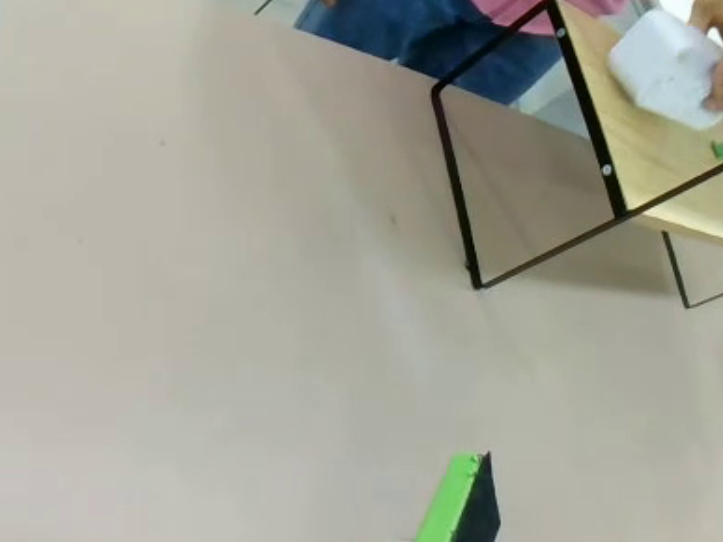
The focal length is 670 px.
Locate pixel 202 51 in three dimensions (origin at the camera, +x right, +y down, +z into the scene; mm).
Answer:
(-148, -203, 592)

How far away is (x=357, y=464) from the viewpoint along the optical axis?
0.53 metres

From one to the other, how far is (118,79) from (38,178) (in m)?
0.13

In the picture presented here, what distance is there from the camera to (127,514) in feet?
1.23

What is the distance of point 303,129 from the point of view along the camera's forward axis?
2.124ft

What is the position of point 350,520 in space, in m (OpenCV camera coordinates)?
(-0.010, 0.197, 0.508)

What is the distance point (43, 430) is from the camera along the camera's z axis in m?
0.36

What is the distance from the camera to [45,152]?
0.43 meters

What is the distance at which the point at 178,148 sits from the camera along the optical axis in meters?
0.53

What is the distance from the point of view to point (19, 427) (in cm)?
34.4

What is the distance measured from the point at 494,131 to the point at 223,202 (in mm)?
355

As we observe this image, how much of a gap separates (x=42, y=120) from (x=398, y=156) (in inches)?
13.85

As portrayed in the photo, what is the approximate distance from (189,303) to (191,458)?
4.61 inches

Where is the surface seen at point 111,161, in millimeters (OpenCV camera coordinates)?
(-186, -82, 474)

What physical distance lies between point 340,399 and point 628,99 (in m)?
0.35

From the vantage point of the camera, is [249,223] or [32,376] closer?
[32,376]

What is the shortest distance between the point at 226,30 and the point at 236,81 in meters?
0.07

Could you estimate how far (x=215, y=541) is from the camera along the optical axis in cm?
41.7

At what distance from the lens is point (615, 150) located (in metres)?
0.48
